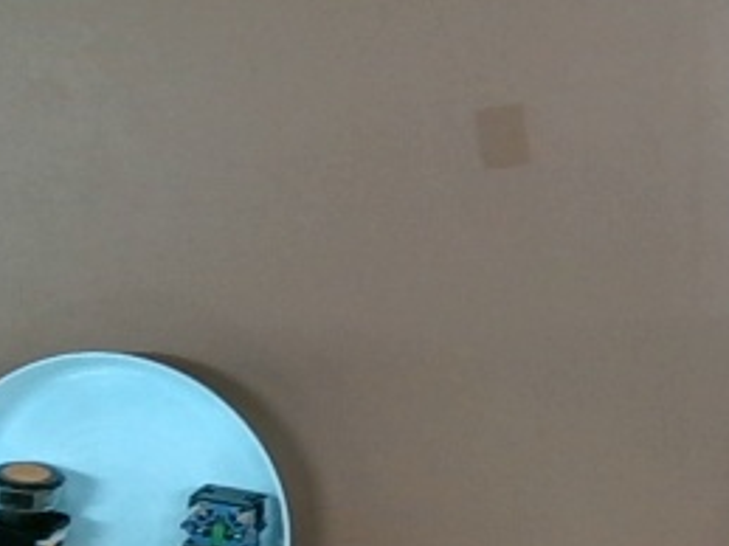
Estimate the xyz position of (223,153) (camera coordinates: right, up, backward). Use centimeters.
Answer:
(-6.6, 5.7, -56.5)

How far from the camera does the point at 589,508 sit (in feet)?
1.78

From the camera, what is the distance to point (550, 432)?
544 mm

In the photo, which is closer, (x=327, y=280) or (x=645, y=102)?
(x=645, y=102)

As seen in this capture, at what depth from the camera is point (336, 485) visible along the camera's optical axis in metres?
0.57

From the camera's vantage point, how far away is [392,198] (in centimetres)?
55.1

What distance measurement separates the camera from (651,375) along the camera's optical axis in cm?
53.3

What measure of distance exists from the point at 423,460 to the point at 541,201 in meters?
0.14

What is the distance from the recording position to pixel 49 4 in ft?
1.89

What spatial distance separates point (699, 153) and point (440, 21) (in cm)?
14.0

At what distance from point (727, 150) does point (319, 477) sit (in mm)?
264

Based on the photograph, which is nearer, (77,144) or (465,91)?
(465,91)

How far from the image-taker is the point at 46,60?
0.58 meters

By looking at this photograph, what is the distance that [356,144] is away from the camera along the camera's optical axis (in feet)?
1.81

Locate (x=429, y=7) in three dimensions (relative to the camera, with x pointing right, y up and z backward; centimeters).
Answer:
(3.3, 12.7, -54.2)

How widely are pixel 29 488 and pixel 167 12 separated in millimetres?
242

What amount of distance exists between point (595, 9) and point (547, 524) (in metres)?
0.26

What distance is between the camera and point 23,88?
0.58 m

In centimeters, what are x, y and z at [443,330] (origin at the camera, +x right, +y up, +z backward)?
(4.0, -2.9, -55.1)

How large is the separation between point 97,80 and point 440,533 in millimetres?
281

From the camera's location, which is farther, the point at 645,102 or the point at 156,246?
the point at 156,246
